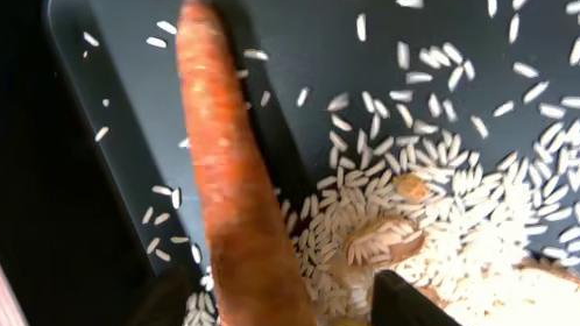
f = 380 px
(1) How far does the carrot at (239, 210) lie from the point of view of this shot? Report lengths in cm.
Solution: It's 10.4 centimeters away.
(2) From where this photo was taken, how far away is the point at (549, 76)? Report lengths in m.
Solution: Around 0.101 meters.
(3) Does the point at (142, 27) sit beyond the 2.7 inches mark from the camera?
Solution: yep
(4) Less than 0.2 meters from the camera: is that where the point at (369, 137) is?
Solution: yep
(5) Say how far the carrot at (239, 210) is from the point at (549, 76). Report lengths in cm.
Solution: About 9.0 centimeters, straight-line.
